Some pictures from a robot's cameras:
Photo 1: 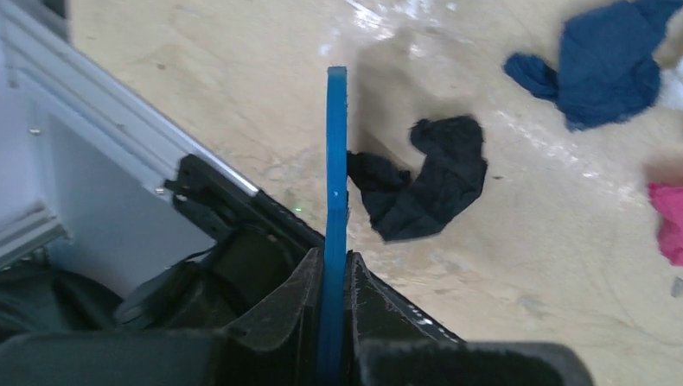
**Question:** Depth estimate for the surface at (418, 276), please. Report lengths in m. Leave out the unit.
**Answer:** 0.274

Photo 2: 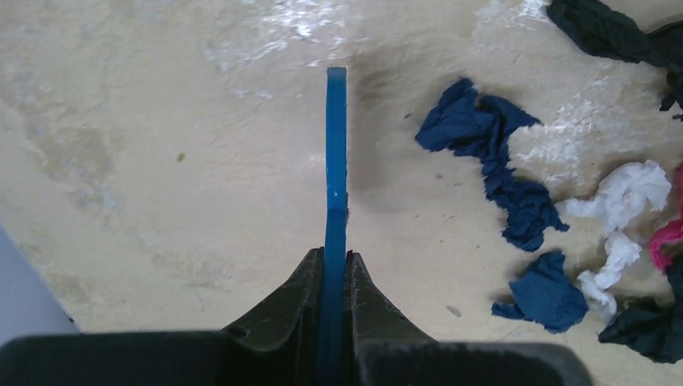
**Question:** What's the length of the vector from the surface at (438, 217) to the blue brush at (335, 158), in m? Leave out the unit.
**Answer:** 0.127

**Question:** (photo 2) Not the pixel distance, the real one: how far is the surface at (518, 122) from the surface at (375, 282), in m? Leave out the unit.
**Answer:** 0.159

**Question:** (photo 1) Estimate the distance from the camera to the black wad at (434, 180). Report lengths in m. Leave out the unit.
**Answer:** 0.211

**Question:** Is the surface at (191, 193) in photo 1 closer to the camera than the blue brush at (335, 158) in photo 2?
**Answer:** No.

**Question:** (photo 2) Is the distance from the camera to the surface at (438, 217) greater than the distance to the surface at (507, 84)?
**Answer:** Yes.

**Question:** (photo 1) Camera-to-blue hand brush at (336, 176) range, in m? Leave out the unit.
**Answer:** 0.142

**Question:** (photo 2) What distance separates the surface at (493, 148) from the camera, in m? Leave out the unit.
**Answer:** 0.196

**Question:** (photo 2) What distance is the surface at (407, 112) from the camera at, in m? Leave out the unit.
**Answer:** 0.216

